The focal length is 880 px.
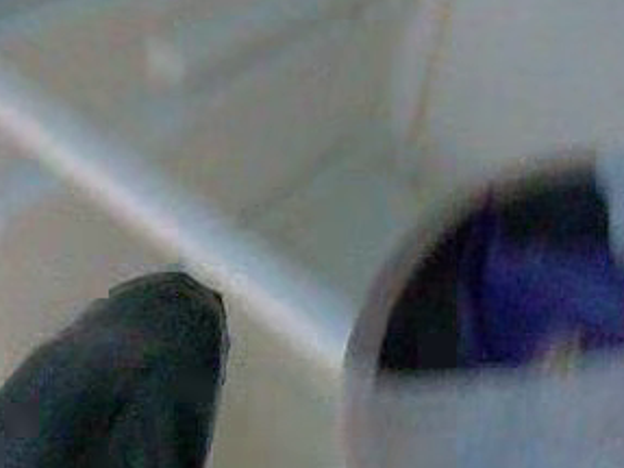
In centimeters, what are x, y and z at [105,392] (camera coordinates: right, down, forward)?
(-1.6, 1.3, 7.3)

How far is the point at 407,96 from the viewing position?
500 millimetres

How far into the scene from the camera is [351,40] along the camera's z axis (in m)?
0.46

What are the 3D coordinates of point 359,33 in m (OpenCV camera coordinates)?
(0.025, -0.103, 0.460)

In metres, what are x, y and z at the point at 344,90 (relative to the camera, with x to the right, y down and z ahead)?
(0.018, -0.077, 0.481)

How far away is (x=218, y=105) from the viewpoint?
408 millimetres

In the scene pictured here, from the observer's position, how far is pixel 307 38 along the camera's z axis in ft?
1.41

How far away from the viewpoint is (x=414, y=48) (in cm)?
47.7

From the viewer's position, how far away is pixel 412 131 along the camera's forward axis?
51.2 centimetres

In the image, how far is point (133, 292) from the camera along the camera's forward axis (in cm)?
9.3

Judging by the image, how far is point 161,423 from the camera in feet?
0.26

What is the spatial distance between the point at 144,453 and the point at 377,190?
0.43 m

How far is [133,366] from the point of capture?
7.7 cm
